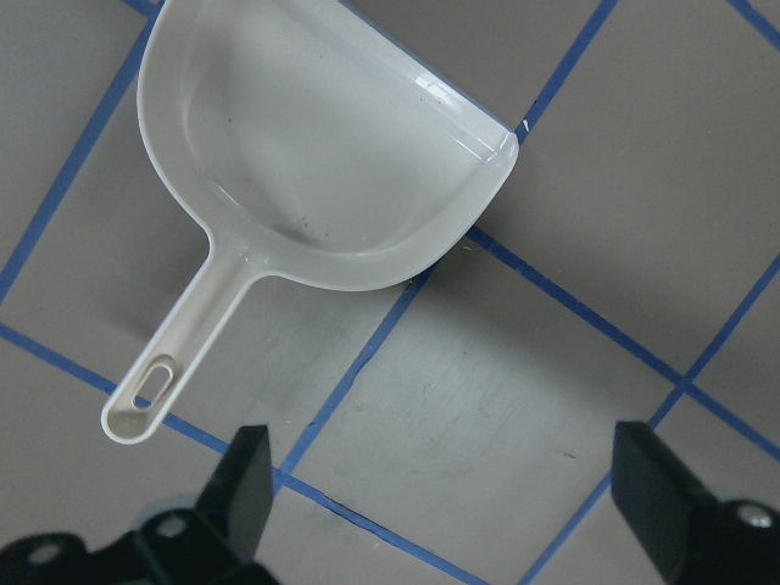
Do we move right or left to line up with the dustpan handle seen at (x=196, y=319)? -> left
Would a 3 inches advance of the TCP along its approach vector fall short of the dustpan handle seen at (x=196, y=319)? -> Yes
